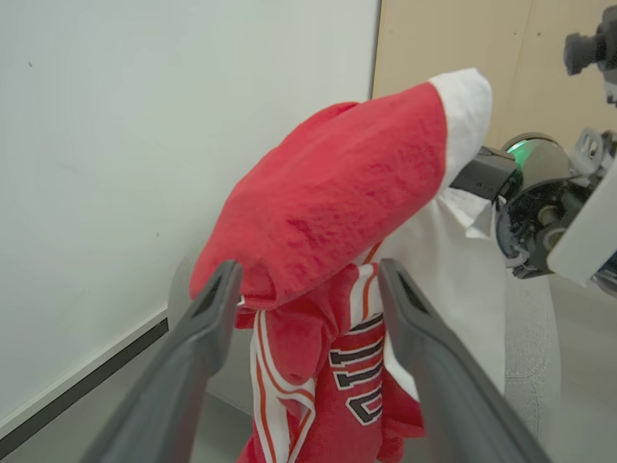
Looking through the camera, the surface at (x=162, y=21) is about 21.0 inches away.
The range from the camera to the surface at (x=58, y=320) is 21.0 inches.
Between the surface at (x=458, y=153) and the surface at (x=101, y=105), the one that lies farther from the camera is the surface at (x=101, y=105).
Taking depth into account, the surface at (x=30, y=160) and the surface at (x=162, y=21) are 11.5 inches apart.
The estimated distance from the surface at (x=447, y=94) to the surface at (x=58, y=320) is 25.3 inches.
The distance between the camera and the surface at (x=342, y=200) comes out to 5.4 inches.
